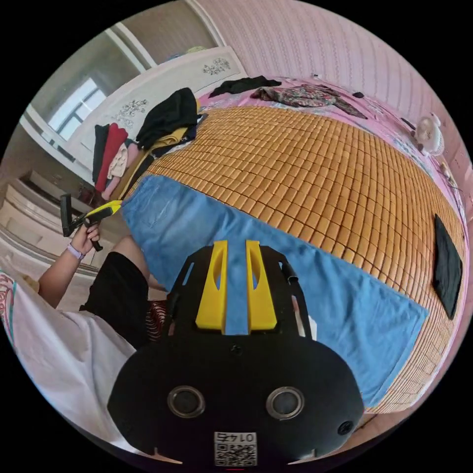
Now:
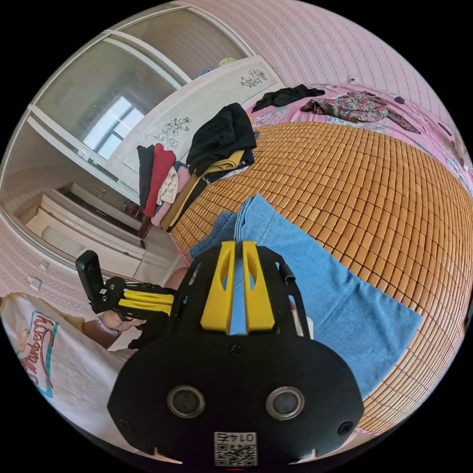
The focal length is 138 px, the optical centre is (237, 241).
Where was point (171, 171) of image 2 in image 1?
[122, 146]
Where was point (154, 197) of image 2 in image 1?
[105, 172]
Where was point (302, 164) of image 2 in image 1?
[234, 138]
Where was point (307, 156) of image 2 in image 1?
[240, 132]
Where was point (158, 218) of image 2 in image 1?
[108, 192]
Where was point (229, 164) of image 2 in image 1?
[172, 139]
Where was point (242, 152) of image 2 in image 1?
[185, 129]
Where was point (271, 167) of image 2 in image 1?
[209, 141]
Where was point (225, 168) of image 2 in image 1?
[169, 143]
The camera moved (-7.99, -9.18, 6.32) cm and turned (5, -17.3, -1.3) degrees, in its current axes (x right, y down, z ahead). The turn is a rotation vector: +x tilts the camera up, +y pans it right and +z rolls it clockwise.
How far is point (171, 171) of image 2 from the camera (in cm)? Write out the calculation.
Match in image 1: (122, 146)
Lens distortion: too large to triangulate
Depth by eye ≈ 52.2 cm
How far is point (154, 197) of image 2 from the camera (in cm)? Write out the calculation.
Match in image 1: (105, 172)
Lens distortion: too large to triangulate
Depth by eye ≈ 55.6 cm
